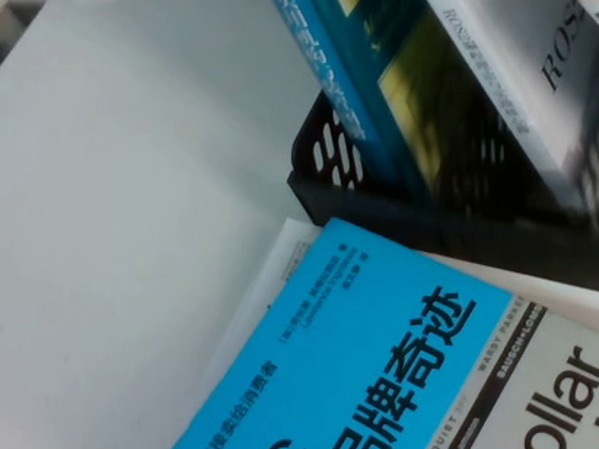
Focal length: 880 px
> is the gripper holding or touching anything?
the gripper isn't visible in the photo, and nothing looks to be held.
> The DTC book near (376, 427) — depth?
403 millimeters.
> Tell me how far into the scene the spot at (220, 252) sits, measured from the camera.
580 millimeters.
> camera to the spot at (165, 174) distance pls
636 millimeters.
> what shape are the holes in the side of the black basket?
long rounded slots
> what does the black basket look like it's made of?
plastic
